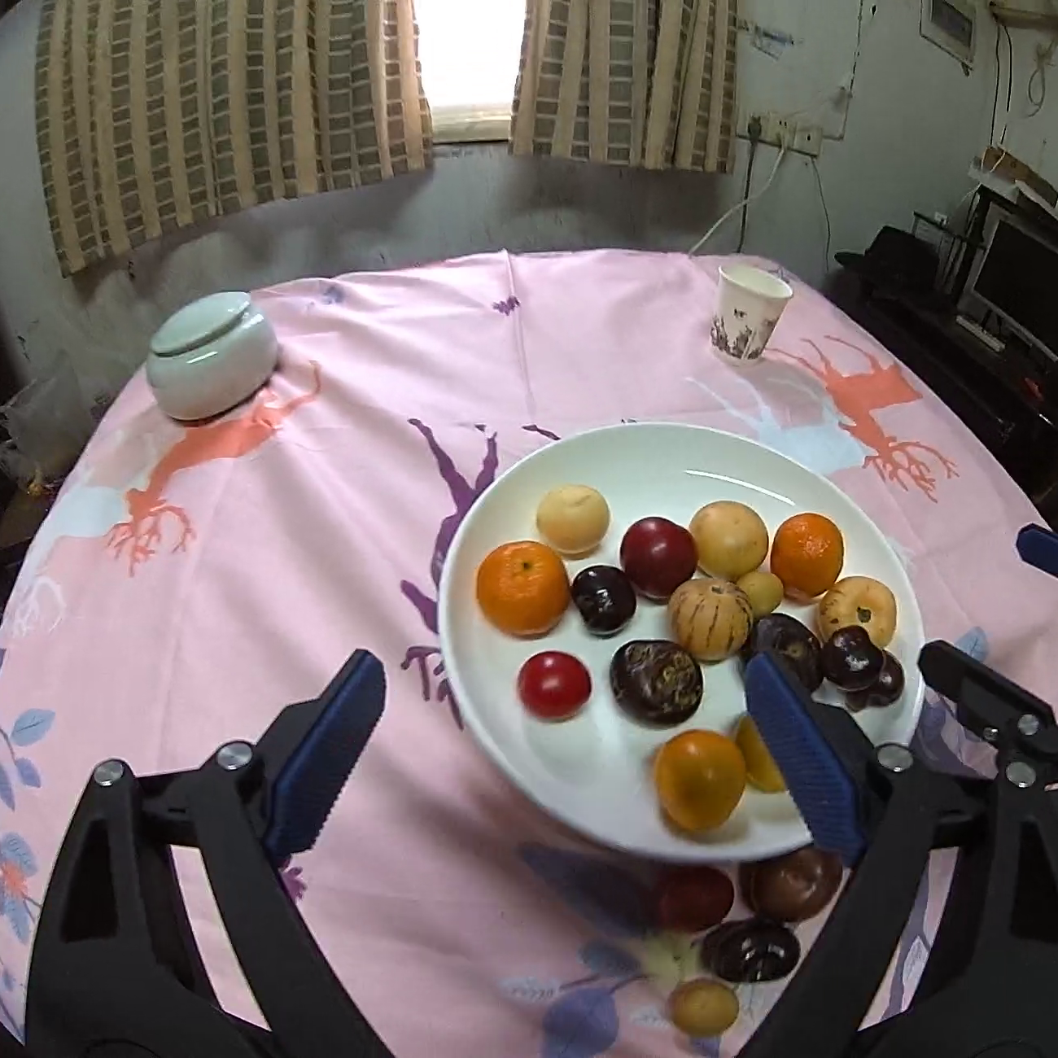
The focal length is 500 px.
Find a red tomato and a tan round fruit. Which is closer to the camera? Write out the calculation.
Red tomato: at (552, 681), depth ≈ 20.0 cm
Tan round fruit: at (727, 531), depth ≈ 25.5 cm
Compare the depths: 20.0 < 25.5
Answer: red tomato
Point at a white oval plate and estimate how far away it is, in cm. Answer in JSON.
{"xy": [583, 769], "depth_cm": 19.6}
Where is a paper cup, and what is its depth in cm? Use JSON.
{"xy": [750, 295], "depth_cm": 38.2}
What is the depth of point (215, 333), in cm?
33.4
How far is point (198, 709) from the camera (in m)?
0.199
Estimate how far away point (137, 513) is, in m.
0.287
